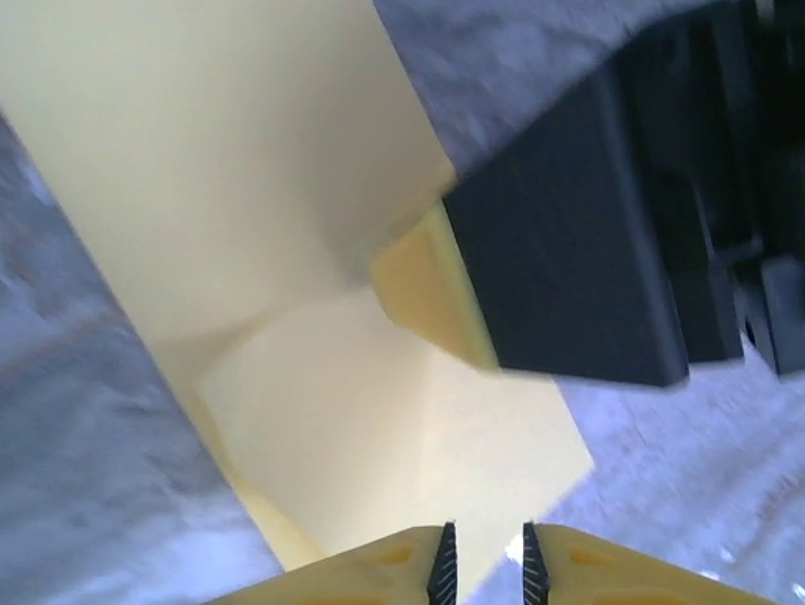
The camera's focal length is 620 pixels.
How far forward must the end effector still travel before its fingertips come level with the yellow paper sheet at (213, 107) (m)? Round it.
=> 0.08 meters
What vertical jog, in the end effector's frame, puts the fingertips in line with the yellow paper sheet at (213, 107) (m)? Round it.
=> up by 0.06 meters
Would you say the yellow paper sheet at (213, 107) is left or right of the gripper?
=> left
